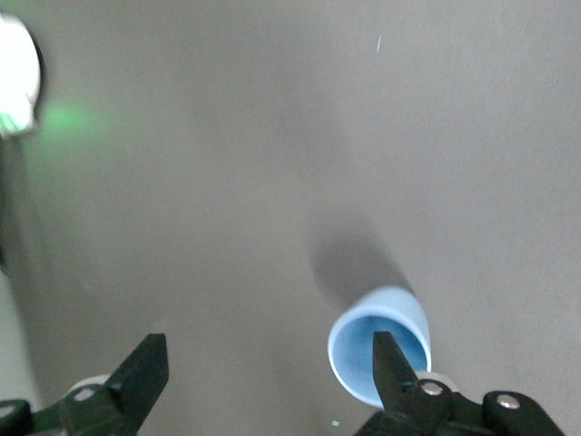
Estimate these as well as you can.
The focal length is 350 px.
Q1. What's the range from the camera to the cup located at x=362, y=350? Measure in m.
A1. 0.336 m

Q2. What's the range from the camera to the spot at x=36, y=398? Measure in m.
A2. 0.647 m

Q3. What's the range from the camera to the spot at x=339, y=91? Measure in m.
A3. 0.371 m

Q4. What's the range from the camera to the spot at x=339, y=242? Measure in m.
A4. 0.388 m

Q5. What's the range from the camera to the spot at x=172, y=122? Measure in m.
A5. 0.459 m

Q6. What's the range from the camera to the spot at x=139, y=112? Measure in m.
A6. 0.479 m

